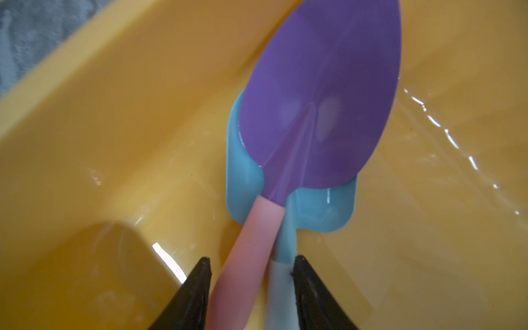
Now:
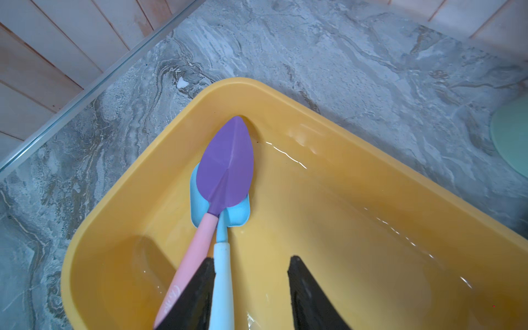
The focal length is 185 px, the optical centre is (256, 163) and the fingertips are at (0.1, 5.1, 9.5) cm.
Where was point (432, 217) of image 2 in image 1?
out of view
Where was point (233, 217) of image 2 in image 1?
[310, 211]
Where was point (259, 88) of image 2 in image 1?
out of view
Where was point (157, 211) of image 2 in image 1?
[147, 175]
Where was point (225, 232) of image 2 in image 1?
[294, 239]
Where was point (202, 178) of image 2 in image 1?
[253, 113]
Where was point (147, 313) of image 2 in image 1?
out of view
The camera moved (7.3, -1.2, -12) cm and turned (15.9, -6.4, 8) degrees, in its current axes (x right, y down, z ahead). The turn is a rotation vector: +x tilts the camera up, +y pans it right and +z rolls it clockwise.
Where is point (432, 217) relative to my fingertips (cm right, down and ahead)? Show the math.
In image 1: out of view, so can't triangulate
Estimated depth: about 16.6 cm
Right of the camera: about 15.8 cm
Down from the camera: about 4.5 cm
Offset = (right, down, depth) - fingertips = (15.8, 4.5, 16.6) - (0.1, 5.1, 9.5) = (15.7, -0.6, 7.1) cm
Is that point where the fingertips would close? no
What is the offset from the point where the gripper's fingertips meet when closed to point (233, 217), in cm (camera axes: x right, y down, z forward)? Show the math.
In image 1: (310, 211)
Lens distortion: small
Corrected for the turn = (310, 211) rotated by (-15.9, 6.4, -8) degrees = (353, 264)
Parallax in x = 353 - 233 = 120 px
Pixels from centre = 353 - 256 = 97 px
Depth = (focal length * move right - pixels from centre * move ahead) / parallax = (185 * 7.3 - 97 * (-12)) / 120 = (1350.5 - (-1164)) / 120 = 2514.5 / 120 = 21.0 cm
Right of the camera: about -2.6 cm
Down from the camera: about 5.7 cm
Offset = (right, down, depth) - fingertips = (-2.6, 5.7, 21.0) - (0.1, 5.1, 9.5) = (-2.7, 0.6, 11.5) cm
Is that point where the fingertips would close? no
